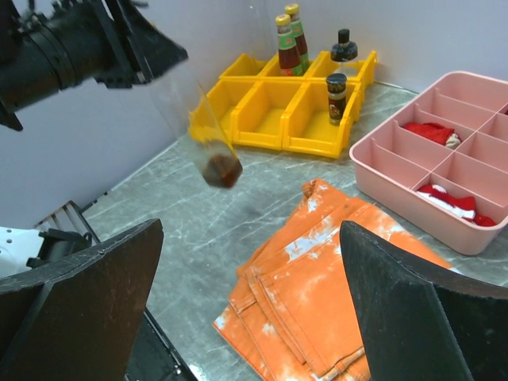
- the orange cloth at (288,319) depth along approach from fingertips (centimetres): 5.0
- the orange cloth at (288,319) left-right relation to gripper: right
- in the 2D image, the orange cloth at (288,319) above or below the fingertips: below
